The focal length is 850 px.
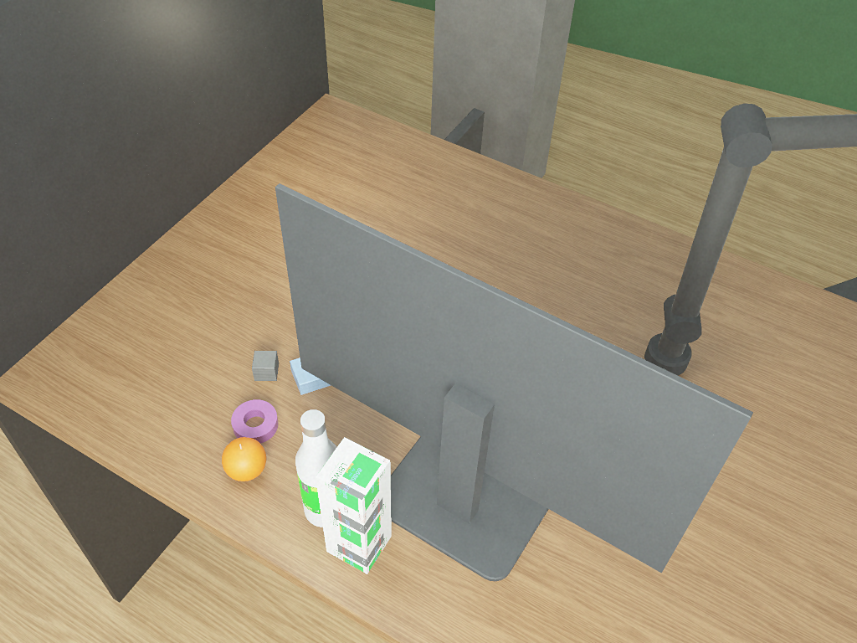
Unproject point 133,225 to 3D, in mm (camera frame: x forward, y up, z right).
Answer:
(1488, 167, -516)

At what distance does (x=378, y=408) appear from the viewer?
3.904 feet

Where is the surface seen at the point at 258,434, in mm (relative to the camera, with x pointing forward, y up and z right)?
(1281, -171, -256)

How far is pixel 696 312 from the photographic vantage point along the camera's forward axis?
1293 millimetres

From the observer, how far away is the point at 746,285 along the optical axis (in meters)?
1.530

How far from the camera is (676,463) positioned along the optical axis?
2.936 feet

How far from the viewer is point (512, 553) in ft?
3.871

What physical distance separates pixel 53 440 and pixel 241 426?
47.1 centimetres

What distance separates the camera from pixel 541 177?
2996mm

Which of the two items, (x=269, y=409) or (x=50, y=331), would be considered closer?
(x=269, y=409)

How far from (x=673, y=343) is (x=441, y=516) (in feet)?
1.515

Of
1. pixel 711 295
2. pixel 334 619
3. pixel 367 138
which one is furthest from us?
pixel 334 619

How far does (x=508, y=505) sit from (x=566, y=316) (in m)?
0.388

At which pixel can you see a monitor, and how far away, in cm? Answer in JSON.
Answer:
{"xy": [501, 401], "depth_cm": 100.4}

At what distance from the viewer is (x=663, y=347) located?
1.370 meters

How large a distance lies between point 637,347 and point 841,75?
2376mm

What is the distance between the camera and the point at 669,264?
1.559 meters

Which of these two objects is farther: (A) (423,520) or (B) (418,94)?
(B) (418,94)
